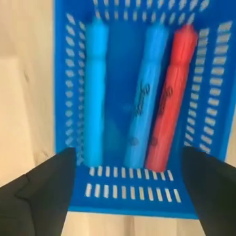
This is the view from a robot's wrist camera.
<question>Verify: the red marker seen at (170, 95) has smaller depth from the camera than point (74, 9). (yes/no)</question>
<answer>No.</answer>
<question>Give me the range from the camera to point (47, 183). [m]</question>
<answer>0.066</answer>
<question>How far does point (192, 176) lie from the point of view of this shot, in m?</question>
<answer>0.094</answer>
<question>From the camera, how far is the blue basket seen at (154, 199), in m?</question>
<answer>0.165</answer>
<question>So how far away from us is point (198, 103) in this picture, in m?</question>
<answer>0.169</answer>
<question>how far away is point (214, 41) from the camera in this shot
[m]</question>
<answer>0.151</answer>
<question>How much distance separates the camera from point (200, 128), in m?</question>
<answer>0.166</answer>
